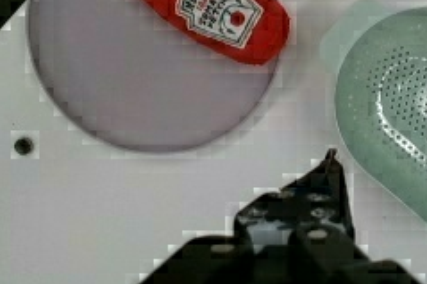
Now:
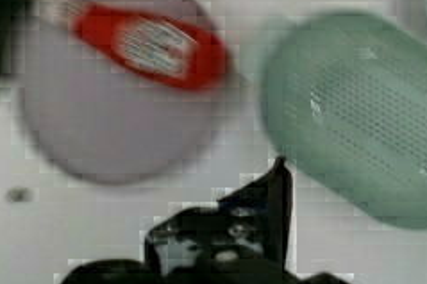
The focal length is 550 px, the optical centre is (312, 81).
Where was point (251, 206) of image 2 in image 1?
on the gripper
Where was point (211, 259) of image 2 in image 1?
on the gripper
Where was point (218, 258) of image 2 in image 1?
on the gripper
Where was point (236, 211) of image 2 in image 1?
on the gripper
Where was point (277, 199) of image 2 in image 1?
on the gripper
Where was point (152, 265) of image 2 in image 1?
on the gripper
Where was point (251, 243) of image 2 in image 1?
on the gripper
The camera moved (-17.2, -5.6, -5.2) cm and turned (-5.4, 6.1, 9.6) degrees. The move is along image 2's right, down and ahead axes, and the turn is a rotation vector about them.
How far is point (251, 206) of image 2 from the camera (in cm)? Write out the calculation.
Match in image 1: it moves with the camera, so can't triangulate
Depth by eye ≈ 12.6 cm
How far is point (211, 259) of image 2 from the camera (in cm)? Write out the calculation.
Match in image 1: it moves with the camera, so can't triangulate
Depth by eye ≈ 10.0 cm
